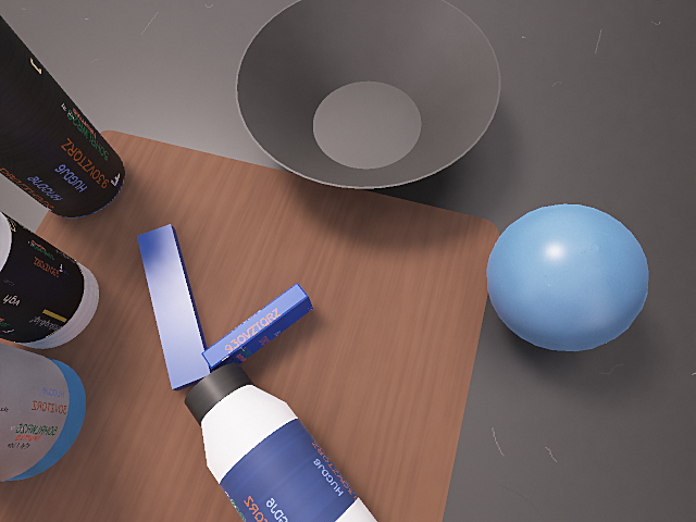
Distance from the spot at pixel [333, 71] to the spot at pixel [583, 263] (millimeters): 205 mm
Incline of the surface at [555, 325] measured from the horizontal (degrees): 64 deg
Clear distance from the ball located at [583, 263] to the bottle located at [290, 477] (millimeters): 102 mm
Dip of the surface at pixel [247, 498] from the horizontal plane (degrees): 34 deg
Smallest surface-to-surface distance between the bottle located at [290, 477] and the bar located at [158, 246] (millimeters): 9 mm
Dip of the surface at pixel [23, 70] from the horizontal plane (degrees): 90 deg
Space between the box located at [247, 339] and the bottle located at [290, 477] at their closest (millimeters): 6 mm
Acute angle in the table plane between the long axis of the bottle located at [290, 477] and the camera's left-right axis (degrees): 50 deg
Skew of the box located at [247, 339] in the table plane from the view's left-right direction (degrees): 38 deg
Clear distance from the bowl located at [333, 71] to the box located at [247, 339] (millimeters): 52 mm
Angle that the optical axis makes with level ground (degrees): 67 deg
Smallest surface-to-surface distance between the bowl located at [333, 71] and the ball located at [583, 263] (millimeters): 43 mm
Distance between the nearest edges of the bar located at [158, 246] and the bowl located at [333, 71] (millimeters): 73 mm
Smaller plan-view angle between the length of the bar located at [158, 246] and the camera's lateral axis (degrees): 69 deg
